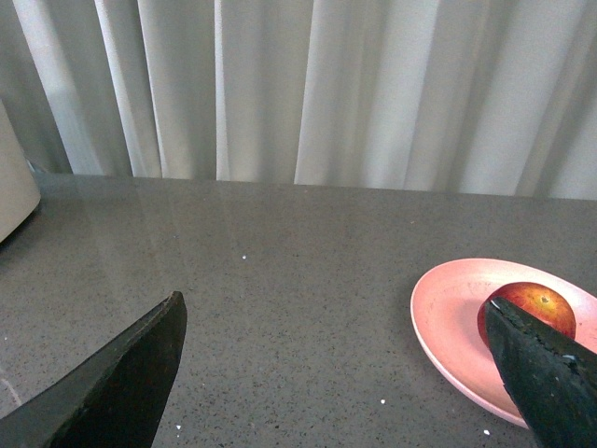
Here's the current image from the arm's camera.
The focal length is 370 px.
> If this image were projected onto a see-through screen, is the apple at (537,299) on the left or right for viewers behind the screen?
Left.
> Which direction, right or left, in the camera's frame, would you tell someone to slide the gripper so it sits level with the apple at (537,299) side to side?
Right.
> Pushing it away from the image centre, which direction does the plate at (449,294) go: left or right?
Right.
